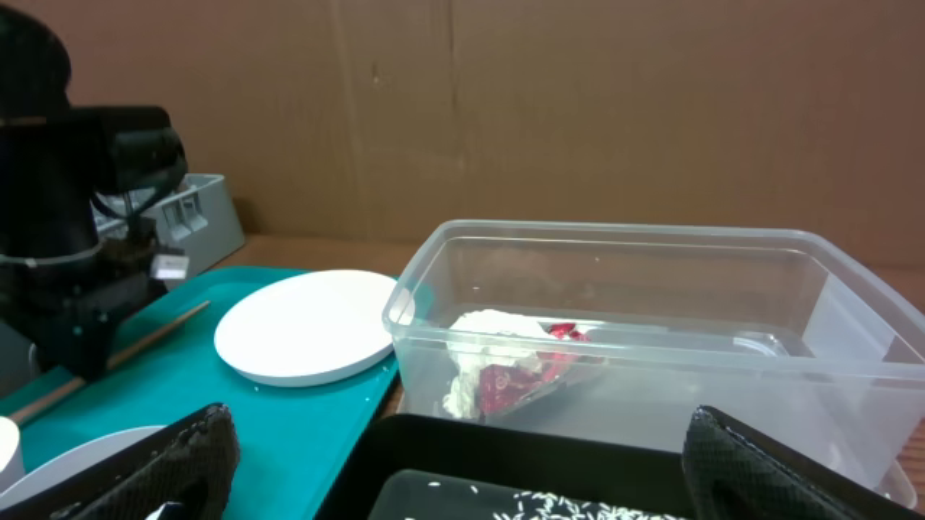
tool tip to the white plate at 304,337: 38.4cm
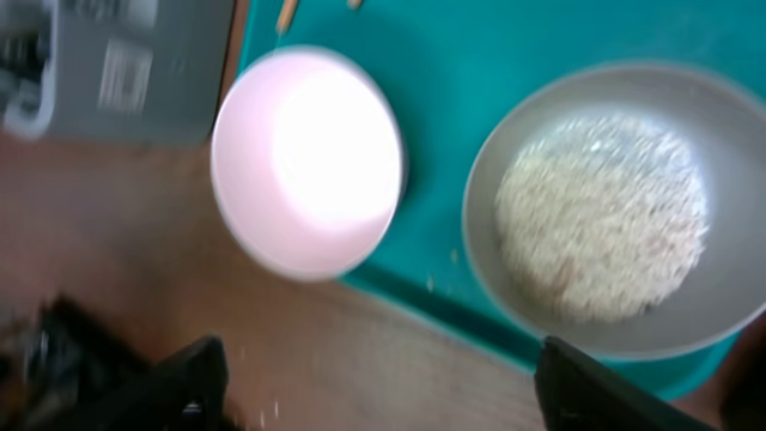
tool tip to the bowl at 674,96: 15.5cm
